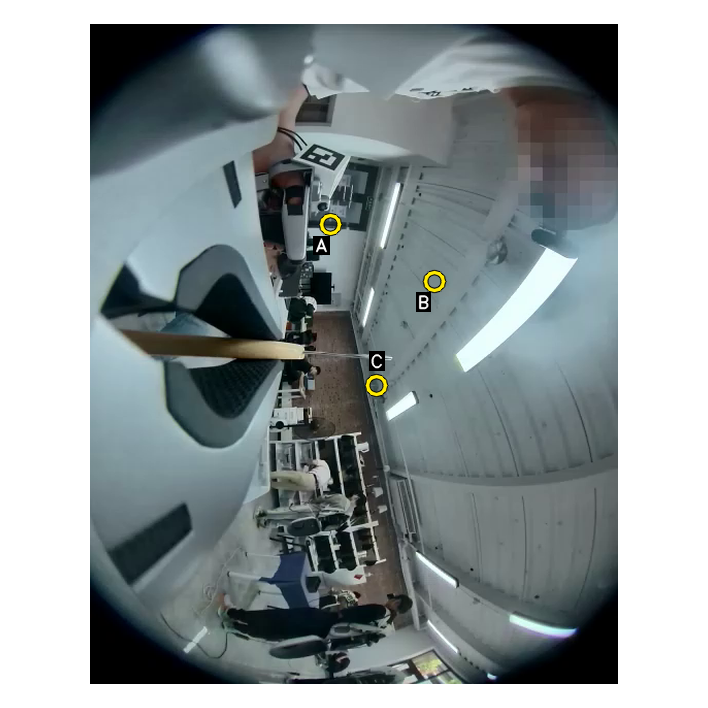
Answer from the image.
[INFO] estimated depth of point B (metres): 1.99
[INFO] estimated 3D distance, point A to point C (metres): 4.90
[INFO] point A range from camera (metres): 3.62
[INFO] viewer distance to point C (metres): 4.57
